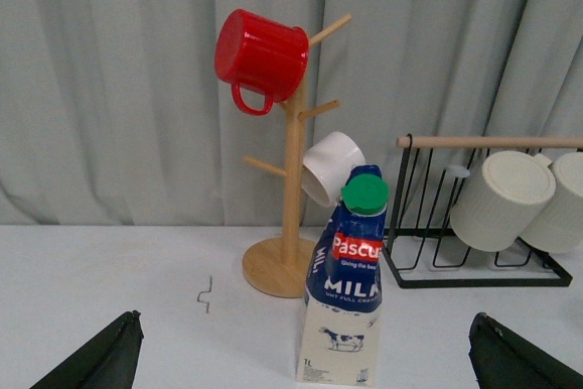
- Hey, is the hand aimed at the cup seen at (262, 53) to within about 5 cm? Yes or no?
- yes
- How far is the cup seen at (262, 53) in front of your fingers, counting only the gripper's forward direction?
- The forward offset of the cup seen at (262, 53) from the gripper's fingertips along the gripper's axis is 31.6 cm.
